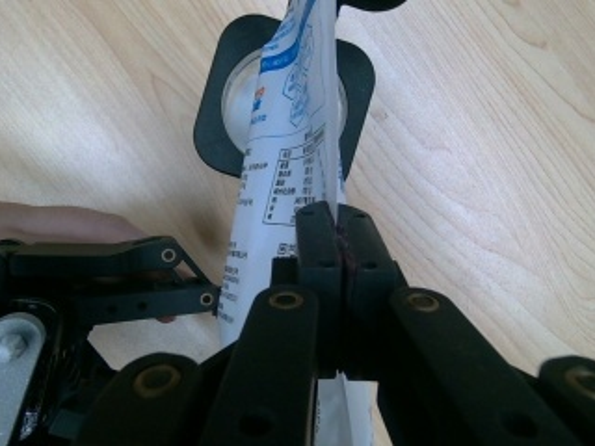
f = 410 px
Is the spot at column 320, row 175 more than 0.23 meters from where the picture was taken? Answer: no
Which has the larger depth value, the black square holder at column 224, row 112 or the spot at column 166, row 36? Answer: the spot at column 166, row 36
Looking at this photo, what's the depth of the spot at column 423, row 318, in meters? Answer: 0.069 meters
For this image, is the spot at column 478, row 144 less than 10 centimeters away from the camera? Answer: no
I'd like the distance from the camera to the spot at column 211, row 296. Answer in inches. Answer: 6.0 inches
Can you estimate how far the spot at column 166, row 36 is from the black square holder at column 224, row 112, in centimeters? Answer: 11.5 centimeters
